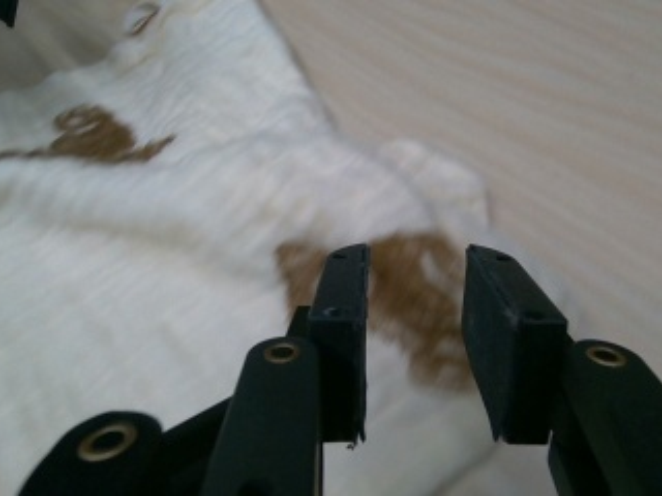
What's the camera depth reading for pixel 346,406 (meters)?
Answer:
0.073
Which of pixel 613,63 and pixel 158,304 is the camera farther from?
Answer:
pixel 613,63
Which sits further from the lens, pixel 365,321 or pixel 321,257?
Answer:
pixel 321,257
need distance pixel 617,125 to pixel 321,257
(Unit: meters)
Answer:
0.143
camera to pixel 472,135 distance pls
(Unit: meters)
Answer:
0.196
distance from camera to pixel 617,125 (meters)?
Answer:
0.188
Between pixel 365,321 and pixel 472,135, how far is it (meters)?
Answer:
0.145
what is distance between pixel 346,406 and pixel 613,63
(Unit: meters)
Answer:
0.224
